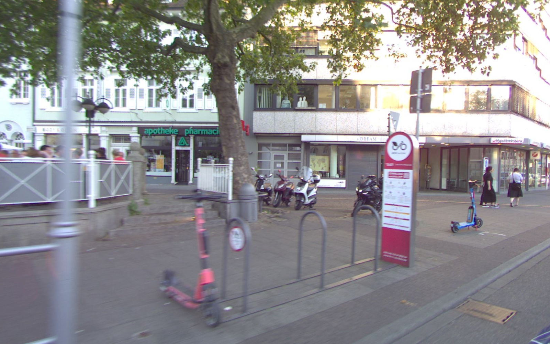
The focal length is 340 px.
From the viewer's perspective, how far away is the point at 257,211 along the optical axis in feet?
27.6

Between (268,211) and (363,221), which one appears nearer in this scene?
(363,221)

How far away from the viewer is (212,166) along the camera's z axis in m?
11.0

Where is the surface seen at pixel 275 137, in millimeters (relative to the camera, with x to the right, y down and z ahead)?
(36, -2237, 22754)

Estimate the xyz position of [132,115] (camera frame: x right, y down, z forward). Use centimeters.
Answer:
(-977, -374, 2313)

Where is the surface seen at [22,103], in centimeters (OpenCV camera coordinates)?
(-1781, -467, 2367)

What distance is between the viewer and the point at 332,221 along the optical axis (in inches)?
351

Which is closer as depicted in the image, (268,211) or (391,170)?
(391,170)

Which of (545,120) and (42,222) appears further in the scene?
(545,120)

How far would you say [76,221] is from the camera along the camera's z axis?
19.1 feet

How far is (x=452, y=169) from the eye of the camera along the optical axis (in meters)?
23.9

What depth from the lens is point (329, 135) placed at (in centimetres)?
2116

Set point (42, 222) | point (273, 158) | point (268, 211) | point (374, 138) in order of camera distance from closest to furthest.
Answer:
point (42, 222) < point (268, 211) < point (374, 138) < point (273, 158)

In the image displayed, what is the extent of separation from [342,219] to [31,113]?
2437 cm

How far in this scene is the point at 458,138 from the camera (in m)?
20.7

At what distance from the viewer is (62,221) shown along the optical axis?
5.70 m

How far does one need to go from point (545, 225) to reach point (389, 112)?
5633mm

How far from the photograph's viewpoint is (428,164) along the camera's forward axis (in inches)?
998

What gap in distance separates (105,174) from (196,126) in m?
16.6

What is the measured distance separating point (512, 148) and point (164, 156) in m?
27.6

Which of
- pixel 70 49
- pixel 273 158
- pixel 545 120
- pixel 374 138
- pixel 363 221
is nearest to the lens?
pixel 70 49

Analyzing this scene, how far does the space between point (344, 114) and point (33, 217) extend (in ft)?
61.6

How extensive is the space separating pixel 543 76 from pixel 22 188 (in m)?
32.2
